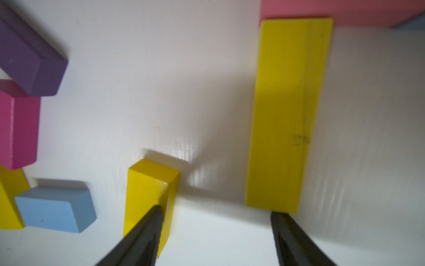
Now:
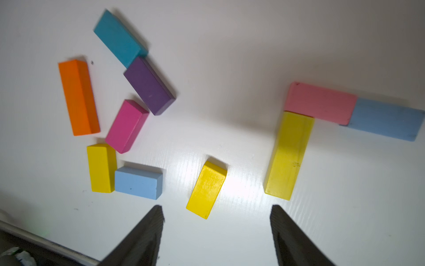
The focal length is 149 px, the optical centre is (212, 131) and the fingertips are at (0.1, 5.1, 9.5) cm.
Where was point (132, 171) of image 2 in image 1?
[39, 194]
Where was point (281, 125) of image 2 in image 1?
[259, 57]
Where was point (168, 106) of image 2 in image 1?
[62, 76]
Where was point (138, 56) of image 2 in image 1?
out of view
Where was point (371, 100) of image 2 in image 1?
out of view
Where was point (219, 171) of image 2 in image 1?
[158, 175]
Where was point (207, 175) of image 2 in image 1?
[140, 185]
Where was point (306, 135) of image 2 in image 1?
[317, 64]
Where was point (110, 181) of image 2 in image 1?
[15, 213]
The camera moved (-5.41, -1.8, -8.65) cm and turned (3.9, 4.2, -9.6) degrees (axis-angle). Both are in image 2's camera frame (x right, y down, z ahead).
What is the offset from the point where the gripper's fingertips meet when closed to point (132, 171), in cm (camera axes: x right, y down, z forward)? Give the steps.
In image 1: (39, 194)
Lens distortion: small
Corrected for the turn = (39, 194) rotated by (-3.9, -4.2, 9.6) degrees = (-5, 178)
Disparity in x = -5 - 132 = -137 px
Pixels from centre = -5 - 212 = -217 px
Depth = (focal length * move right - pixels from centre * move ahead) / disparity = (149 * (-5.41) - (-217) * (-8.65)) / (-137) = (-806.09 - 1877.05) / (-137) = -2683.14 / (-137) = 19.6 cm
Right of the camera ~ -10.5 cm
Down from the camera ~ 4.9 cm
Offset = (right, down, depth) - fingertips = (-10.5, 4.9, 19.6) - (0.1, 5.1, 9.5) = (-10.6, -0.2, 10.1) cm
If I closed now, would that point be between the fingertips? no
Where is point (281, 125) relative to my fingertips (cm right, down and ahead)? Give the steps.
In image 1: (259, 57)
Lens distortion: small
Corrected for the turn = (259, 57) rotated by (-3.9, -4.2, 9.6) degrees = (256, 78)
Disparity in y = 78 - 125 = -47 px
Pixels from centre = 78 - 131 = -53 px
Depth = (focal length * move down - pixels from centre * move ahead) / disparity = (149 * (-1.8) - (-53) * (-8.65)) / (-47) = (-268.2 - 458.45) / (-47) = -726.65 / (-47) = 15.5 cm
Right of the camera = (x - centre x) * depth / focal length = (281 - 212) * 15.5 / 149 = 7.2 cm
Down from the camera = (y - centre y) * depth / focal length = (125 - 131) * 15.5 / 149 = -0.6 cm
Offset = (right, down, depth) - fingertips = (7.2, -0.6, 15.5) - (0.1, 5.1, 9.5) = (7.1, -5.7, 6.0) cm
If I closed now, would that point be between the fingertips? no
